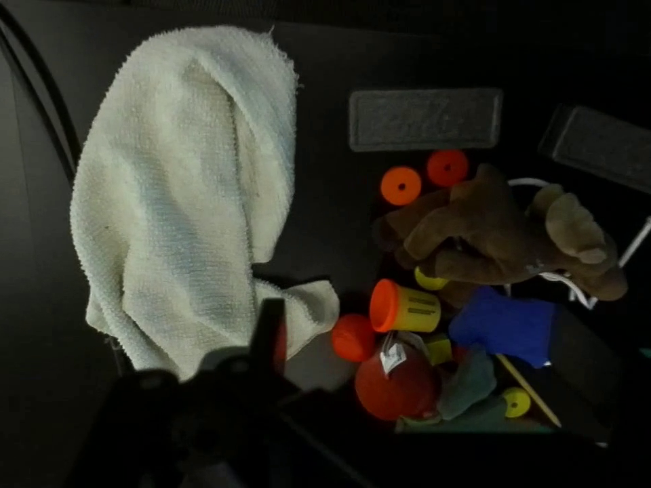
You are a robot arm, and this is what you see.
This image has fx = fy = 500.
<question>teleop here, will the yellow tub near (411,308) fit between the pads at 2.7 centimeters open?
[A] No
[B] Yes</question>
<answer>[A]</answer>
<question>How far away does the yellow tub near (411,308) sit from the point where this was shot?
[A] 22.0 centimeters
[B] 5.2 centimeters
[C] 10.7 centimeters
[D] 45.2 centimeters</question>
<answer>[D]</answer>
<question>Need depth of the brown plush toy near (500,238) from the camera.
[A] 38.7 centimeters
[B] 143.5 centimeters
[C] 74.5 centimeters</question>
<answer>[A]</answer>
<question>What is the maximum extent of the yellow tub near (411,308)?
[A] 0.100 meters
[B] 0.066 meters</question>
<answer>[B]</answer>
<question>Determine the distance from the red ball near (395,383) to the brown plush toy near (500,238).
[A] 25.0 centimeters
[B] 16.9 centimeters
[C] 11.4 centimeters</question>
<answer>[B]</answer>
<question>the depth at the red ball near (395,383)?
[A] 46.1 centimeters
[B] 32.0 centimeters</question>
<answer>[A]</answer>
